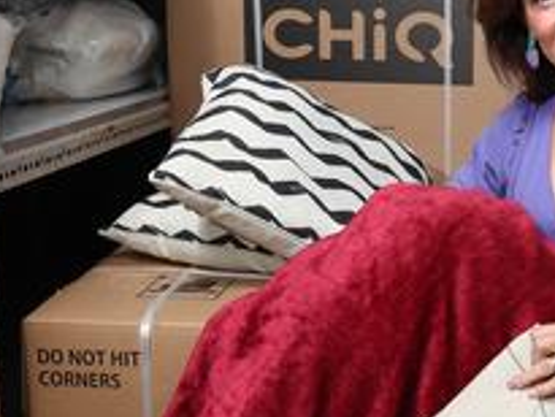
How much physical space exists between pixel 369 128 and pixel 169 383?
1.91 feet

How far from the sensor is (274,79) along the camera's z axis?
65.2 inches

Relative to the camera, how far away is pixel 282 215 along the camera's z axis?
142cm

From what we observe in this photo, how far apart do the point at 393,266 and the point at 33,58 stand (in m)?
0.93

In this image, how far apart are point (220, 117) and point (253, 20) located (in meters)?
0.37

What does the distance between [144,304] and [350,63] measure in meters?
0.64

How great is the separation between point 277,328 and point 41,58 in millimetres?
896

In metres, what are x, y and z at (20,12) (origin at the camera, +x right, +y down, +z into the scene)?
(-0.41, -0.33, 1.72)

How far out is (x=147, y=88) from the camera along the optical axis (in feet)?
6.45

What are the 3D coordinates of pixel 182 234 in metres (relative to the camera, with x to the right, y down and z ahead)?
(-0.13, 0.04, 1.53)

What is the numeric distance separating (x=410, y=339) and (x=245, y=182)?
48 centimetres

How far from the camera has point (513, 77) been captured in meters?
1.44

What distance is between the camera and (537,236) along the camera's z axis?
3.39 ft

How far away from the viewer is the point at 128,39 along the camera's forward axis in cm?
180

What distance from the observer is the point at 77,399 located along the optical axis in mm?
1377

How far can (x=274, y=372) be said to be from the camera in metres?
0.97

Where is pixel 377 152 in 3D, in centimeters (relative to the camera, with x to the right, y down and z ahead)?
(17, -9, 163)

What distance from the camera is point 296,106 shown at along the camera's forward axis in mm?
1598
